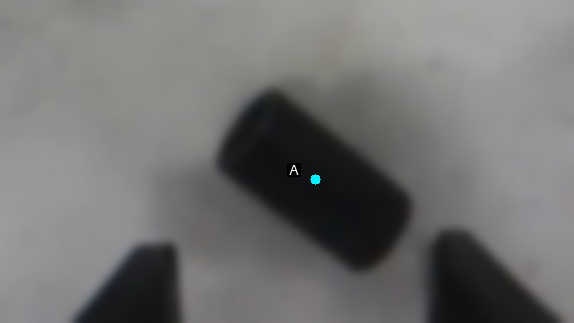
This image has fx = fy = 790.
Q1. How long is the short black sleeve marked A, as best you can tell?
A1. 1.6 inches.

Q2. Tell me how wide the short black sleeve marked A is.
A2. 0.7 inches.

